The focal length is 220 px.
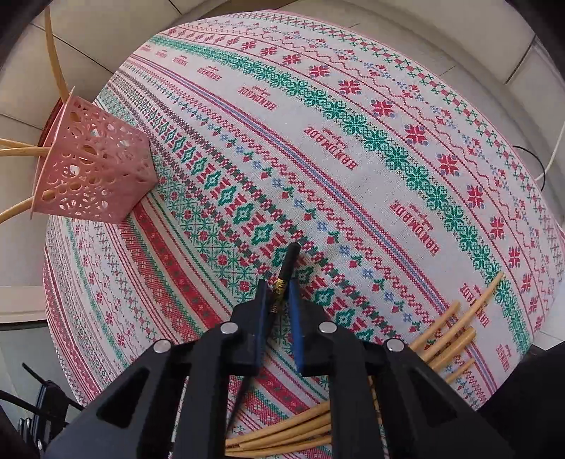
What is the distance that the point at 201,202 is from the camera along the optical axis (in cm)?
14.1

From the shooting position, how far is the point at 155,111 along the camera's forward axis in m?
0.169

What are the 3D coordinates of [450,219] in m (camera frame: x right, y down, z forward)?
(0.101, -0.008, 0.098)

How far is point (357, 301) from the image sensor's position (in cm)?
11.0

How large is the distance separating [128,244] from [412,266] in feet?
0.709

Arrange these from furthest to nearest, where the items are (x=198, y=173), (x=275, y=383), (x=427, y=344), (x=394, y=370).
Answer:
(x=198, y=173), (x=275, y=383), (x=427, y=344), (x=394, y=370)

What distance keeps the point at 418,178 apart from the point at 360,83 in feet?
0.257

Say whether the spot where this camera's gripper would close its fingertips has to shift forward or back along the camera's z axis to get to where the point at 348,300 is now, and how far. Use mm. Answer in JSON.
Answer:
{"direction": "back", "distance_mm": 18}

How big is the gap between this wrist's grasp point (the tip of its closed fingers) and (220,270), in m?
0.040

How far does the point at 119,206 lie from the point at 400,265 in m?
0.203

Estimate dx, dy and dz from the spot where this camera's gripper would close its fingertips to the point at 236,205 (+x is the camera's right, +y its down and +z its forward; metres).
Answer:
(-0.028, -0.054, 0.004)

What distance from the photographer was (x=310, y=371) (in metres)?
0.065

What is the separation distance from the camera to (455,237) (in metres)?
0.097

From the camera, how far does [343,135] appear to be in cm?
11.9

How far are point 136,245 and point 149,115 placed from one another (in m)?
0.135

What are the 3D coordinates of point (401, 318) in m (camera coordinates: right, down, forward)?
(0.069, 0.048, 0.102)

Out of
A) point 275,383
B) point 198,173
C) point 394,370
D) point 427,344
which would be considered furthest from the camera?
point 198,173

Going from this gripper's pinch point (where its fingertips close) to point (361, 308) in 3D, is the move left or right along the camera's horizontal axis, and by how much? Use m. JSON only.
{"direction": "right", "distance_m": 0.045}

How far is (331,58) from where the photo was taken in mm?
125

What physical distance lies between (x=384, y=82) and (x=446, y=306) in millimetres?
154

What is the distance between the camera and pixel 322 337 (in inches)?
2.88

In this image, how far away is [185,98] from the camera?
15.9 centimetres

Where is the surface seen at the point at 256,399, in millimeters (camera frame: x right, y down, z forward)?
(-15, 116, 118)

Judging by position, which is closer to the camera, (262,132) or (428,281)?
(428,281)

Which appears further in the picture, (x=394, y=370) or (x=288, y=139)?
(x=288, y=139)

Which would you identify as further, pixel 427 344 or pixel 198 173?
pixel 198 173

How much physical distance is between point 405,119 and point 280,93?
8.8cm
